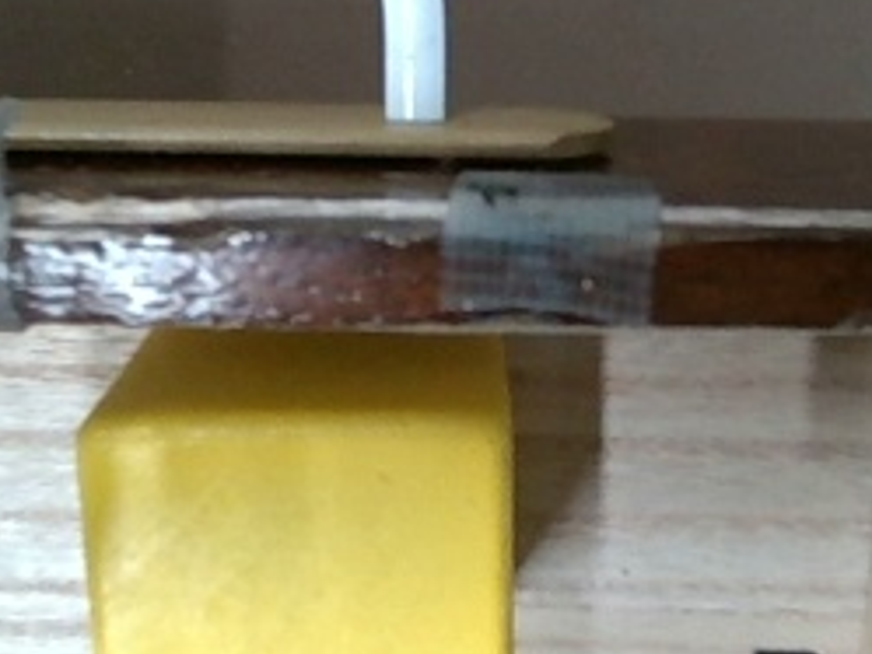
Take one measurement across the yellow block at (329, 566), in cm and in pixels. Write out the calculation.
True size ~ 5.0 cm
Edge pixels: (89, 566), (509, 566)
Apparent size = 509 - 89 = 420 px
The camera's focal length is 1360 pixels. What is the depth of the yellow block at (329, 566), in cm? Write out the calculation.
Distance from the camera = focal length * true size / apparent size = 1360 * 5.0 / 420 = 16.2 cm
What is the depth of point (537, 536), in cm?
20.8
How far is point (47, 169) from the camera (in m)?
0.14
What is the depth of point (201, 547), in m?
0.16
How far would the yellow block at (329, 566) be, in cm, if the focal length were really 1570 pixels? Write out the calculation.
Distance from the camera = focal length * true size / apparent size = 1570 * 5.0 / 420 = 18.7 cm
